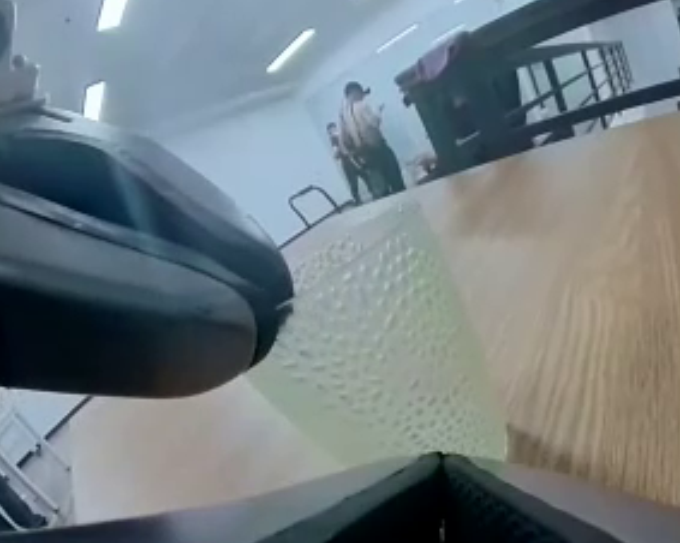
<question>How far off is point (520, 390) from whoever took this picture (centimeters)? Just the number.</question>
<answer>15</answer>
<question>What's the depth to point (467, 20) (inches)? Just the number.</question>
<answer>170</answer>
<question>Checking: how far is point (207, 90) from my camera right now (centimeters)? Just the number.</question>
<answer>557</answer>
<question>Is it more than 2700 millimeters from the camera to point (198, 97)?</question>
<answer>Yes.</answer>
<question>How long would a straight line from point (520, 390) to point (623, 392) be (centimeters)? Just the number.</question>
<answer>5</answer>
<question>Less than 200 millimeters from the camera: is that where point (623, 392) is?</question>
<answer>Yes.</answer>
